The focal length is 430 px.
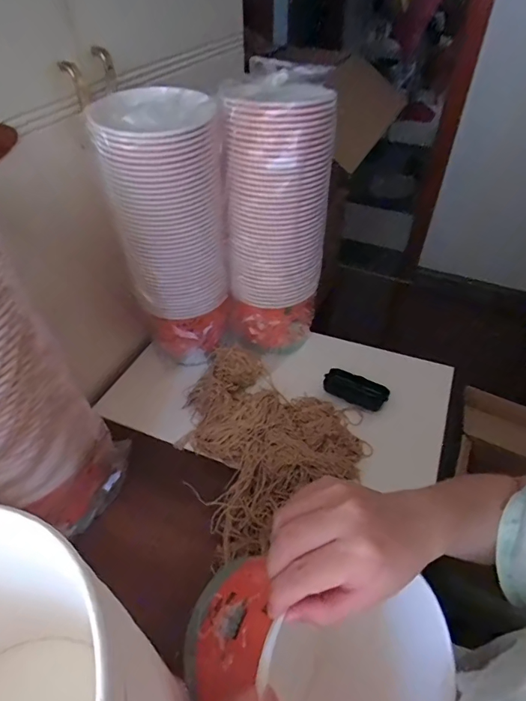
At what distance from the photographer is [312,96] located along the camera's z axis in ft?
1.903

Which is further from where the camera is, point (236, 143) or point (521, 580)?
point (236, 143)

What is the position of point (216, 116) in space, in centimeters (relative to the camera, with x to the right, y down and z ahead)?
(-6.0, -30.6, 55.6)

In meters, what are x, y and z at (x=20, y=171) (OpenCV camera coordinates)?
(-0.383, -0.282, 0.673)

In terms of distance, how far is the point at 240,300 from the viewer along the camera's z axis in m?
0.739

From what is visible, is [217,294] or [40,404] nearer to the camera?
[40,404]

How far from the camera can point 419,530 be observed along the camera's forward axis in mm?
280

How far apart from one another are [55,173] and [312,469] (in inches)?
23.16

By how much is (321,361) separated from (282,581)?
0.655 m

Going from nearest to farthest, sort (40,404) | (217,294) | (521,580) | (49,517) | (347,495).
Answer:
(347,495)
(521,580)
(40,404)
(49,517)
(217,294)

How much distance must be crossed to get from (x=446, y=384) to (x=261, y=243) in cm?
44.8

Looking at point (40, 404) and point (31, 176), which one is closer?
point (40, 404)

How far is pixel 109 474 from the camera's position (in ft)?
1.949

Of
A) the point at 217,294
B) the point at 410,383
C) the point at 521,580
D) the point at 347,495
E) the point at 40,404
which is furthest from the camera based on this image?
the point at 410,383

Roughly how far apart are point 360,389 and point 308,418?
131 millimetres

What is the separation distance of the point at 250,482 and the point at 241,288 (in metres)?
0.317

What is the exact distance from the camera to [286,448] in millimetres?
614

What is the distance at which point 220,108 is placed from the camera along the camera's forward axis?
1.808 ft

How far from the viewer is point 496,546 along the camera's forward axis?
351mm

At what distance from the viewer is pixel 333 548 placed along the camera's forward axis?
0.234 meters

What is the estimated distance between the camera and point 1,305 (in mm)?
364

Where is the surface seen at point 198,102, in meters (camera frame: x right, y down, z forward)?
(-0.085, -0.324, 0.558)

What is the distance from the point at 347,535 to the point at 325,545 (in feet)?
0.044
